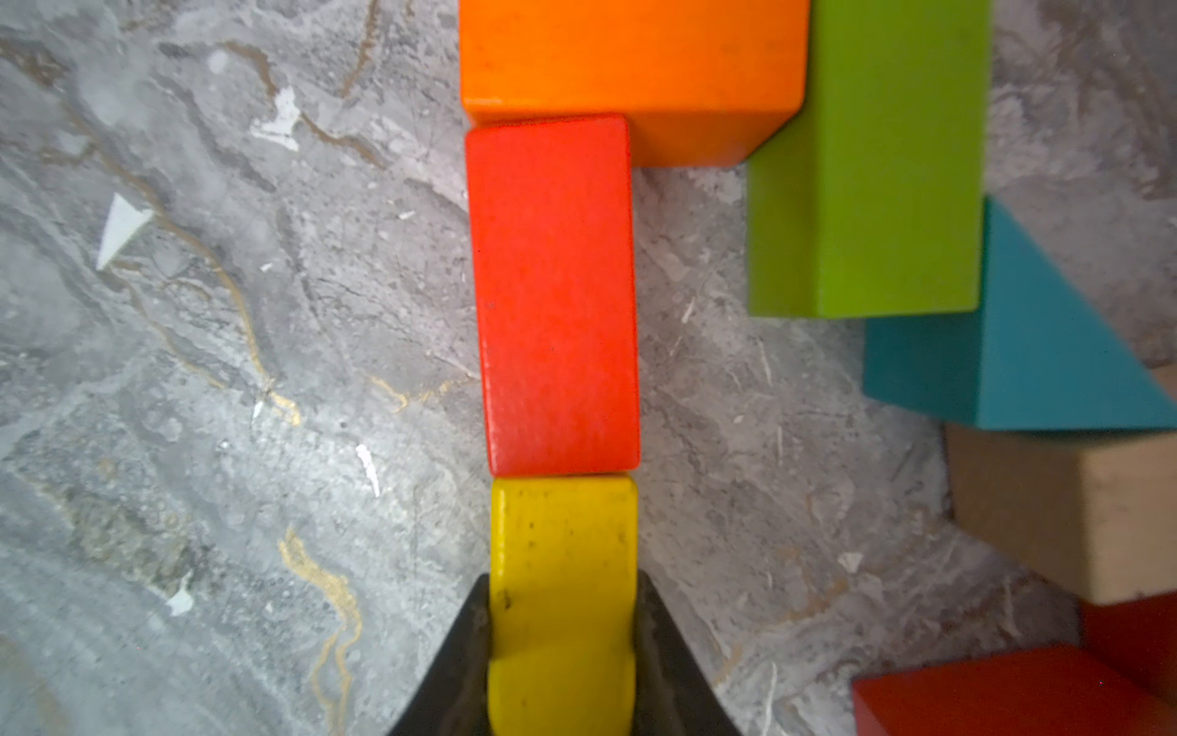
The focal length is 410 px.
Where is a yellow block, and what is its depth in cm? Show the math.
Location: (561, 676)
Endpoints: (490, 605), (634, 606)
Size in the image = √((634 - 490)² + (606 - 605)²) = 144 px
Actual size ≈ 2.7 cm
Distance = focal length × actual size / size in the image = 410 × 2.7 / 144 = 7.7 cm
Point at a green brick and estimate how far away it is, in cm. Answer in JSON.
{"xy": [864, 180], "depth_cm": 7.2}
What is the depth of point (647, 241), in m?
0.10
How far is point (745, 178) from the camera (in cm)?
10.0
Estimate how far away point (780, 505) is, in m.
0.11
